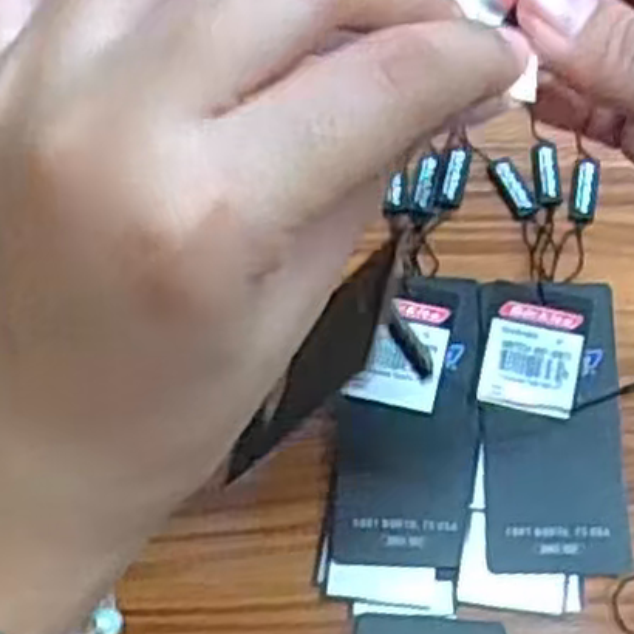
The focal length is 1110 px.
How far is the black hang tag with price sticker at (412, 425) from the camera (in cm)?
40.0
